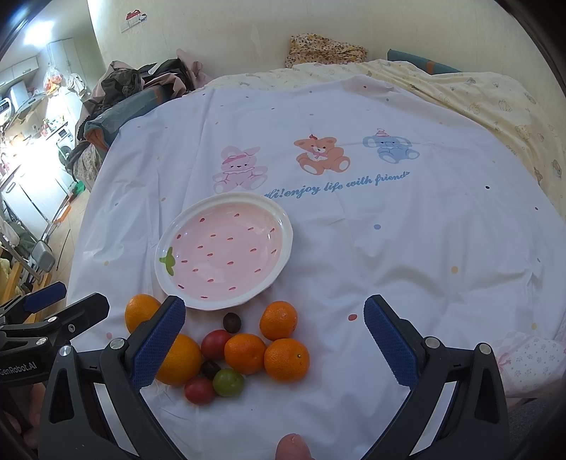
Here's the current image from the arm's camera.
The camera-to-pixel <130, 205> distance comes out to 37.9 cm.
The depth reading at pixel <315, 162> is 39.3 cm.
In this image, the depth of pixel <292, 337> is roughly 21.2 cm.
